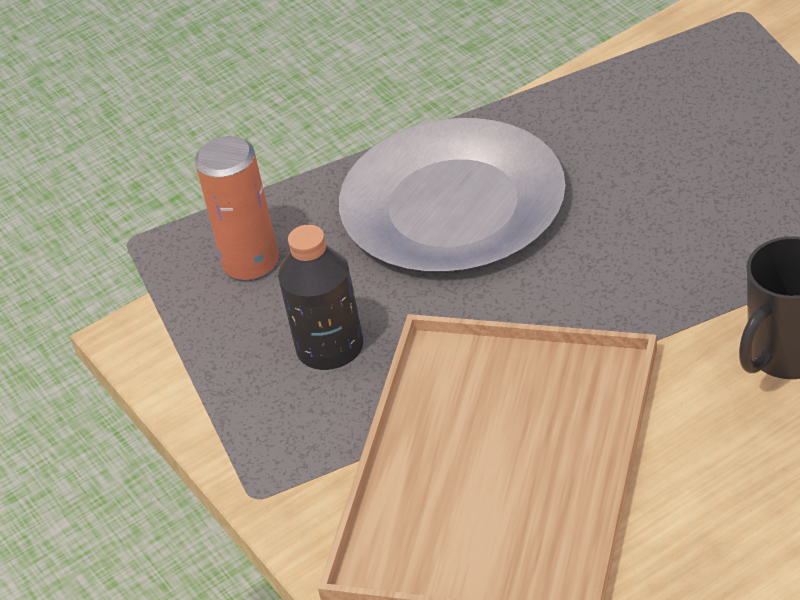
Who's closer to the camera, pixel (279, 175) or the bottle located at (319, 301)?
The bottle located at (319, 301), it seems.
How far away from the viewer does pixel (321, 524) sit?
1.65 m.
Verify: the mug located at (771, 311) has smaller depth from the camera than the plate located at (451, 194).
Yes
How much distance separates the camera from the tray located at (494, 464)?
It's 1.67 m away.
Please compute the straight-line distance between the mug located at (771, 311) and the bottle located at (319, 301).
Close to 0.37 m.
